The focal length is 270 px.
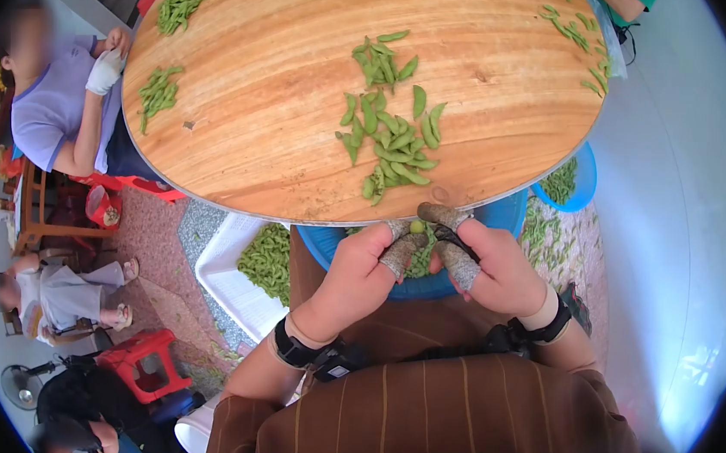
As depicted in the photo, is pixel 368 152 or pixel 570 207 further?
pixel 570 207

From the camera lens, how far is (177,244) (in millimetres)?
1126

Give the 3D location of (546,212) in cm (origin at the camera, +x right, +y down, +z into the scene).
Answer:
(84.7, -5.4, 101.0)

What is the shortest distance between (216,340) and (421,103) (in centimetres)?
136.4

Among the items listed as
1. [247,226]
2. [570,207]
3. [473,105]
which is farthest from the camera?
[570,207]

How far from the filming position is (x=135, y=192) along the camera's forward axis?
1.140 meters

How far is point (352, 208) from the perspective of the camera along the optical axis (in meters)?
0.294

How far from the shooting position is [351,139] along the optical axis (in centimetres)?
27.7

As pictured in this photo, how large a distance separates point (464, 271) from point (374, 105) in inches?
8.32

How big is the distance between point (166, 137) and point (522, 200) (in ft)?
1.999

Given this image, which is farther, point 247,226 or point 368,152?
point 247,226

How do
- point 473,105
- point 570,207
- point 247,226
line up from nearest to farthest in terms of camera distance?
point 473,105
point 247,226
point 570,207

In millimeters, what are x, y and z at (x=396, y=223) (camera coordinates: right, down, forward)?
(32, -3, 250)

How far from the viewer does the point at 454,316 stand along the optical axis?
1.077 ft

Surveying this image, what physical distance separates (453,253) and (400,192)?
0.096 meters

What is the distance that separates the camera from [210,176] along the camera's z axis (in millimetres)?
307

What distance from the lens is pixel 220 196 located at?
307mm

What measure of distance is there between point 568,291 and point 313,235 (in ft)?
4.131

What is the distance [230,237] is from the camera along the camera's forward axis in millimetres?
843

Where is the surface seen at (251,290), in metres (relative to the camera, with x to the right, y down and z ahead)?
(-0.430, 0.251, 0.949)

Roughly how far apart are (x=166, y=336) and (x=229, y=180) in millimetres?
1433

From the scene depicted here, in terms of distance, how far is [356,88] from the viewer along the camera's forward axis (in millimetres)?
297
